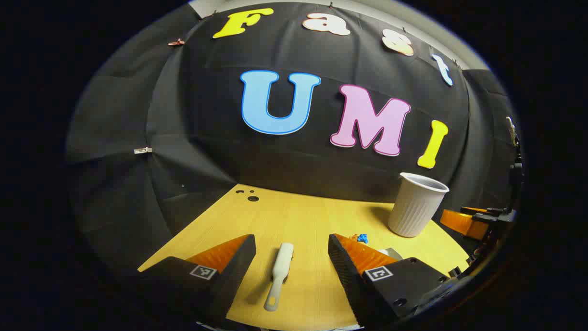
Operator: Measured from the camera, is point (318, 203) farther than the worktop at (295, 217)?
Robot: yes
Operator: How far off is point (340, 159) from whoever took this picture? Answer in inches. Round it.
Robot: about 28 inches
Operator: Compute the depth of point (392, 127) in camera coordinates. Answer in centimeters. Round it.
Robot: about 58 centimeters
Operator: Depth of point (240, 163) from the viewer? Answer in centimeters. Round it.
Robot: about 79 centimeters
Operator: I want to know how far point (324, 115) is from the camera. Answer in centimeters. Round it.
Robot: about 64 centimeters
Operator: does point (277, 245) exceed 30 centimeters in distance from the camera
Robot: yes
